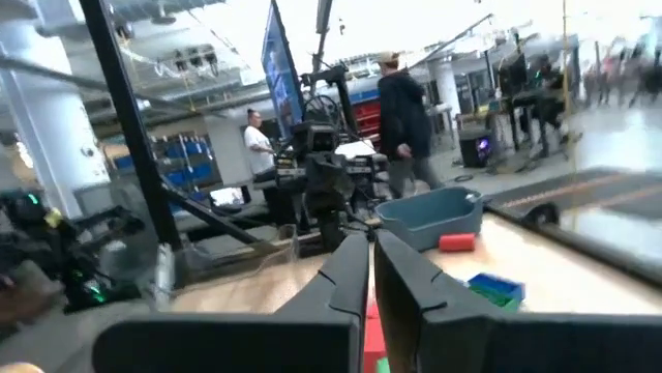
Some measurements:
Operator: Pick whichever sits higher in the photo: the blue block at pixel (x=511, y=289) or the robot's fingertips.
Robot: In the photo, the robot's fingertips appear higher than the blue block at pixel (x=511, y=289).
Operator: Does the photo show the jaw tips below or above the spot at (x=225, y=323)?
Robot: The jaw tips appear above the spot at (x=225, y=323) in the photo.
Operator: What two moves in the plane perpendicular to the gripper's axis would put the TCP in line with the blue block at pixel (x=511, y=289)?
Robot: The alignment correction needed for the blue block at pixel (x=511, y=289) in the gripper's frame is 21.4 cm to the right and 21.5 cm down.
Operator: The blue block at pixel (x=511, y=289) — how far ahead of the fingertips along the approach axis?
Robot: The forward offset of the blue block at pixel (x=511, y=289) from the gripper's fingertips along the gripper's axis is 25.9 cm.
